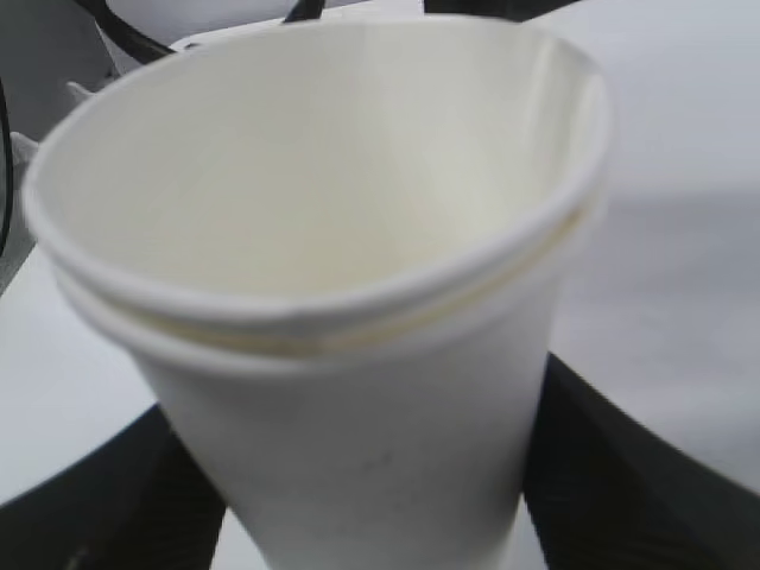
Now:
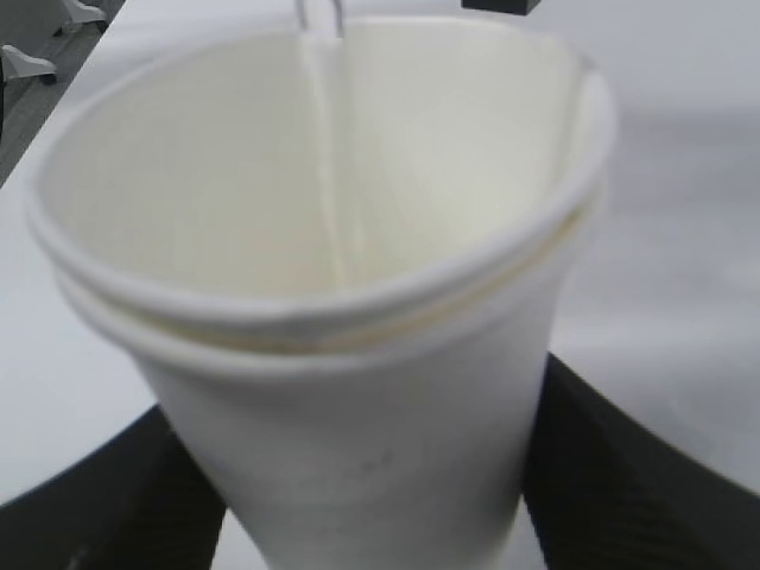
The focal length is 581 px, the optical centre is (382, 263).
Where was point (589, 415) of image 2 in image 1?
on the gripper
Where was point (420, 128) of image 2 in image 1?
[403, 254]
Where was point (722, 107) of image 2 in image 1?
[692, 191]
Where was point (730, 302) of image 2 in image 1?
[711, 383]
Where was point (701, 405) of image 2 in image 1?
hidden
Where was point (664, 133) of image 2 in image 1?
[639, 218]
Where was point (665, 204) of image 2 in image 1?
[644, 287]
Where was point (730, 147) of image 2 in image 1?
[702, 230]
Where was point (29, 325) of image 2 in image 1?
[36, 423]
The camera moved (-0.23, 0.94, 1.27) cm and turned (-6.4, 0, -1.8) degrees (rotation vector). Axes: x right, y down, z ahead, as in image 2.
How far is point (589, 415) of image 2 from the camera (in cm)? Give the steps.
Same point in image 1: it moves with the camera, so can't triangulate
Depth by eye ≈ 9.0 cm
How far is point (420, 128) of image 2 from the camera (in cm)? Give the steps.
Same point in image 1: (403, 254)
Lens distortion: small
Without the rotation = (403, 254) rotated by (6.4, 0, 1.8) degrees = (404, 189)
Parallax in y = 189 - 128 = 61 px
Pixels from centre = 189 - 263 = -74 px
Depth = (focal length · move down - pixels from centre · move ahead) / parallax = (581 · 0.94 - (-74) · 1.27) / 61 = (546.14 - (-93.98)) / 61 = 640.12 / 61 = 10.5 cm
